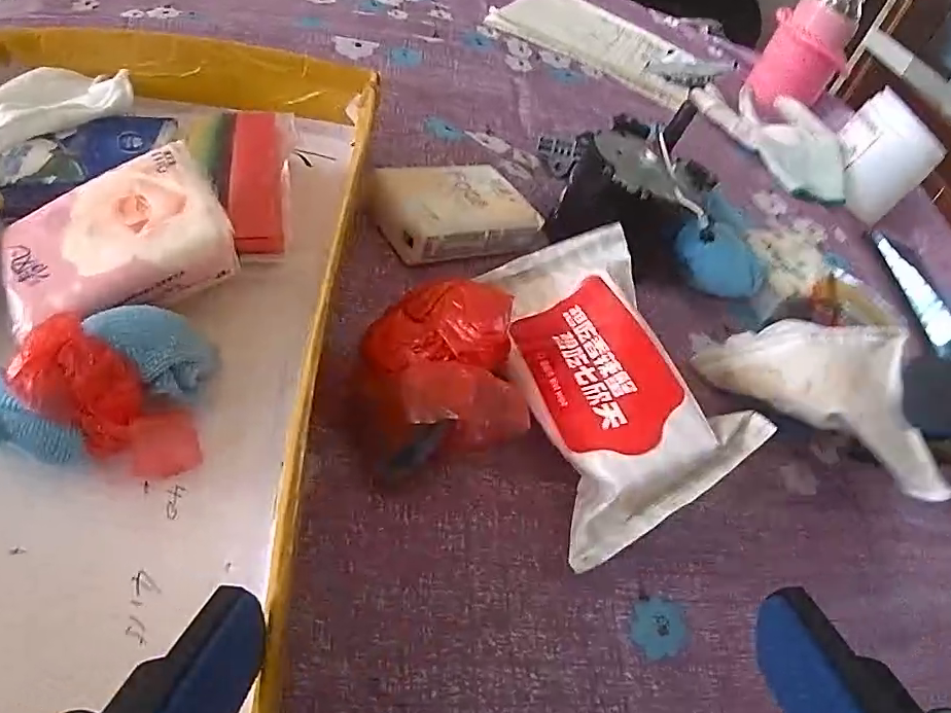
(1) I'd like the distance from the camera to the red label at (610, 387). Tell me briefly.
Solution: About 18.3 centimetres from the camera.
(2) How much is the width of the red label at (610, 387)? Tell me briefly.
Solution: About 3.9 centimetres, judging by the image.
